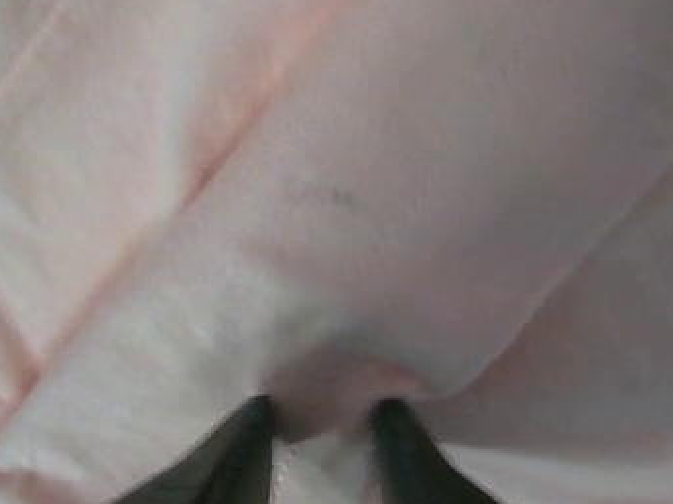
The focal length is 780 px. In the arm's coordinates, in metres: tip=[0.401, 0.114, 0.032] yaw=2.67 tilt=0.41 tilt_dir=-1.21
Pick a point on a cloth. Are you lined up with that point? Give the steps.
Cloth: pixel (565, 150)
Going straight down, the gripper lands at: (333, 399)
Offset right in the image ≈ 0.036 m
Offset up in the image ≈ 0.054 m
Image right, in the arm's axes = (cos(yaw), sin(yaw)) = (cos(2.67), sin(2.67)) = (-0.891, 0.454)
Image up, in the arm's axes = (-sin(yaw), cos(yaw)) = (-0.454, -0.891)
Move = offset right × image right + offset up × image up = 0.036 × (-0.891, 0.454) + 0.054 × (-0.454, -0.891) = (-0.057, -0.032) m
Target = tip + move = (0.401, 0.114) + (-0.057, -0.032) = (0.344, 0.082) m
Distance to move = √((-0.057)² + (-0.032)²) = 0.065 m
Lined up (within 0.02 m)? 0.065 ≥ 0.02, so no
